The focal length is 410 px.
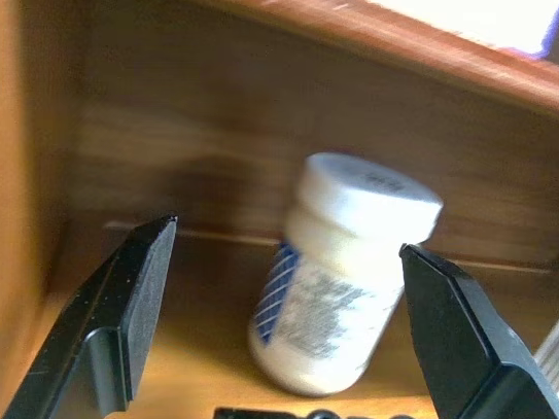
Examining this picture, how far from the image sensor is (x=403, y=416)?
6.5 centimetres

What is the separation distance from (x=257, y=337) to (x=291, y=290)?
35 millimetres

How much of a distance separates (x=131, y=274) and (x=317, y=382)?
118 mm

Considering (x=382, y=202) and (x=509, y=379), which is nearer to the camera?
(x=509, y=379)

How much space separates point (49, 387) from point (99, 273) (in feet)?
0.077

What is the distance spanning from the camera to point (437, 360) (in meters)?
0.090

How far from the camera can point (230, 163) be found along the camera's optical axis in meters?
0.257

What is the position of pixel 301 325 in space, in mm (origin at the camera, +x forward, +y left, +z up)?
(166, -9, -48)

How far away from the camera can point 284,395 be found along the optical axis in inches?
6.89

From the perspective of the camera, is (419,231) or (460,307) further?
(419,231)

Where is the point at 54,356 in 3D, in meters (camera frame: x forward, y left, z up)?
(0.064, 0.037, -0.024)

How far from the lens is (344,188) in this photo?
0.474 feet

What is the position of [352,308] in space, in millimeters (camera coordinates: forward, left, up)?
(158, -28, -38)

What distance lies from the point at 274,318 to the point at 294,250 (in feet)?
0.112

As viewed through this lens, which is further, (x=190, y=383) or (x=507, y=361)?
(x=190, y=383)

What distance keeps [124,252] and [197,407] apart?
0.339ft

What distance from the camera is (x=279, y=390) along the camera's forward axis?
17.7cm

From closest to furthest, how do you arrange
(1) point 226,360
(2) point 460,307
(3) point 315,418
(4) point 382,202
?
(3) point 315,418 → (2) point 460,307 → (4) point 382,202 → (1) point 226,360

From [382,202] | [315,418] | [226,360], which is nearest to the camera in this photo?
[315,418]

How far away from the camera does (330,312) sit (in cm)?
16.0

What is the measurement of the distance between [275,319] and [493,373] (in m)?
0.113

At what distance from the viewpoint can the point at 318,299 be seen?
0.160m

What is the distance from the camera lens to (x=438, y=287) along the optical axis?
3.72 inches
